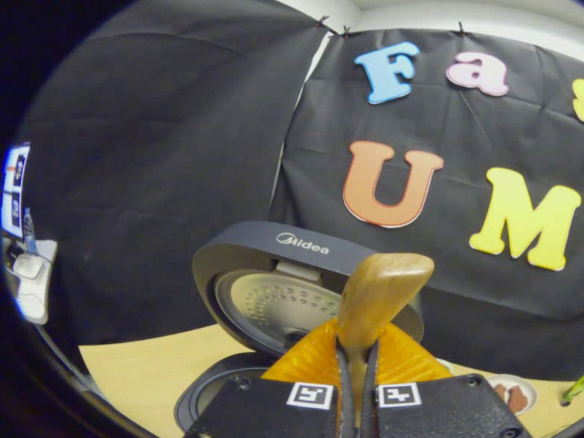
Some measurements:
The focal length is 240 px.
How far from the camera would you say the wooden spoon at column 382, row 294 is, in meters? Roughly 0.079 meters
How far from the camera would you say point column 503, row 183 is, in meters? Roughly 0.485 meters
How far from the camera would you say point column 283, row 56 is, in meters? Roughly 0.776 meters
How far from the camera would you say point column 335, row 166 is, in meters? Roughly 0.796 meters
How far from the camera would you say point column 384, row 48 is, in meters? Roughly 0.660 meters
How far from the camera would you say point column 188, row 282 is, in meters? Roughly 1.005 meters
